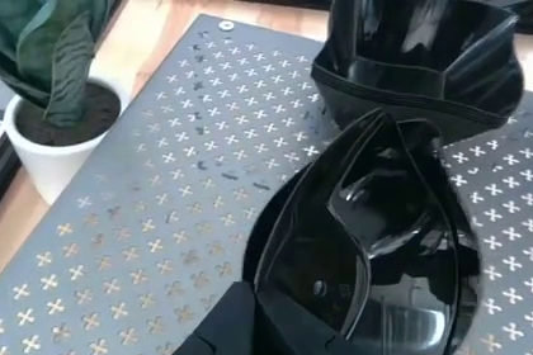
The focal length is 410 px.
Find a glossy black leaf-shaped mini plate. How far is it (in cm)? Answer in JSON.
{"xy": [418, 58], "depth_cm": 23.1}
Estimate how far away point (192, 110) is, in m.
0.222
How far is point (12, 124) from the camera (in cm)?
30.1
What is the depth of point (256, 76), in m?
0.238
